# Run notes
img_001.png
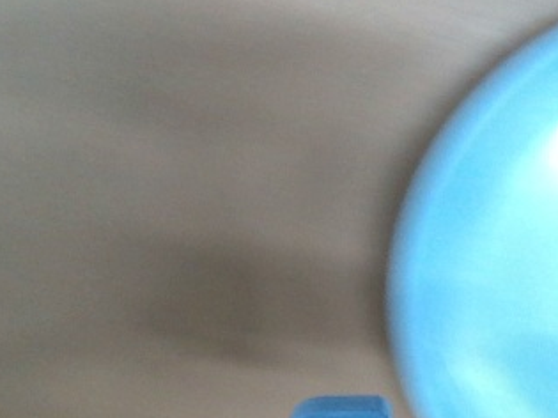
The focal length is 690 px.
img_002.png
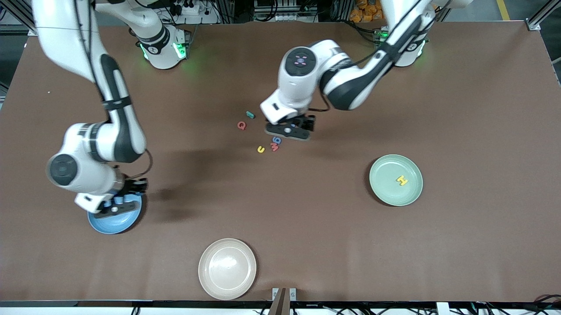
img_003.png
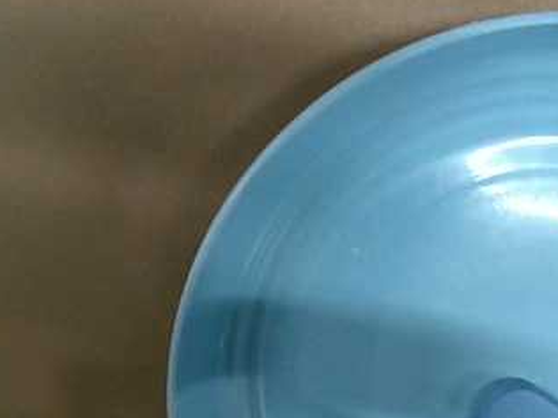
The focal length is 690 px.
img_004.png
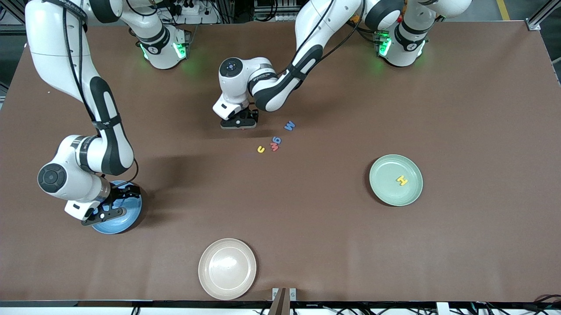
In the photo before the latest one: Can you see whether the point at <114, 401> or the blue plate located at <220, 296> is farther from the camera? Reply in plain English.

The point at <114, 401>, by depth.

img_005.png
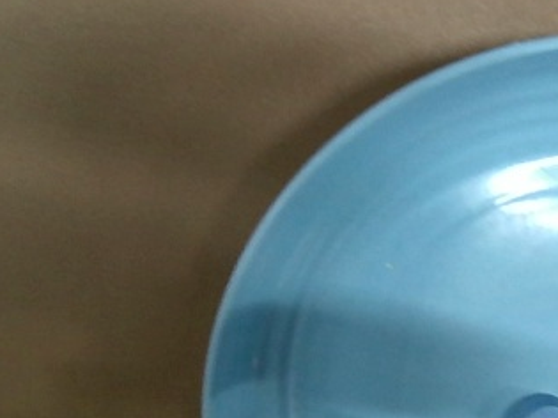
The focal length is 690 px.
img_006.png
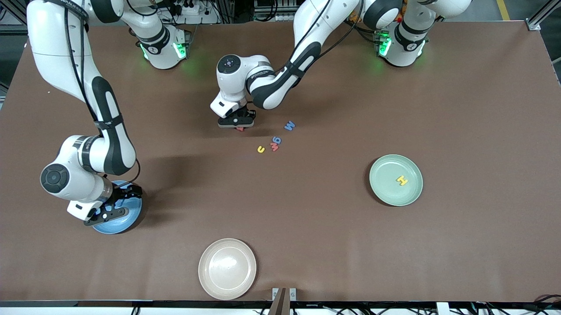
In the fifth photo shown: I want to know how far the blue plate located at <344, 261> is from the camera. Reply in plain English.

Maybe 18.1 cm.

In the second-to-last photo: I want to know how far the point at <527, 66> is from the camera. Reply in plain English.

15.2 cm, roughly.

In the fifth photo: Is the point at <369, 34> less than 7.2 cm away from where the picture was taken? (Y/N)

N

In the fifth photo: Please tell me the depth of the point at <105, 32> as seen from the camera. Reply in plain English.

It's 18.8 cm away.

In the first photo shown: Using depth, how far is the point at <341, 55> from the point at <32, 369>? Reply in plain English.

Roughly 16.2 cm in a straight line.

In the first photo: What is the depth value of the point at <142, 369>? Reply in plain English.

The depth is 26.4 cm.

